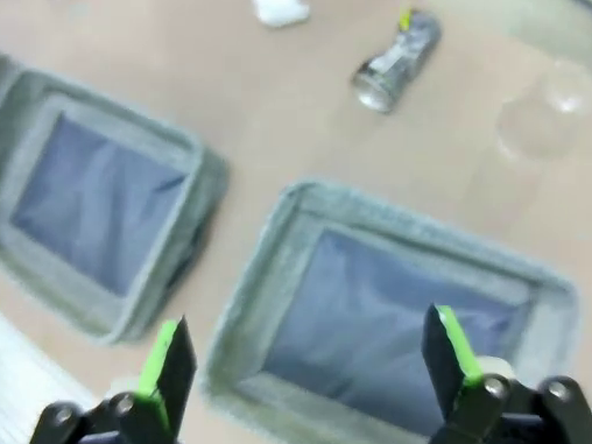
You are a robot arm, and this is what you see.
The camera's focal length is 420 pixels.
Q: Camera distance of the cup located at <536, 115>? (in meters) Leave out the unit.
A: 0.419
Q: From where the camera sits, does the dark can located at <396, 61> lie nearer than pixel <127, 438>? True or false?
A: False
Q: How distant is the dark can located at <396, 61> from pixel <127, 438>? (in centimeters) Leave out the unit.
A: 40.8
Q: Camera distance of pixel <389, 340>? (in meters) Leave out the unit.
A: 0.390
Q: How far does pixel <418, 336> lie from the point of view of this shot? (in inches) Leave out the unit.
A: 15.2
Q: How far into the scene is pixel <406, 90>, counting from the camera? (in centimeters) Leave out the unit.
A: 44.1
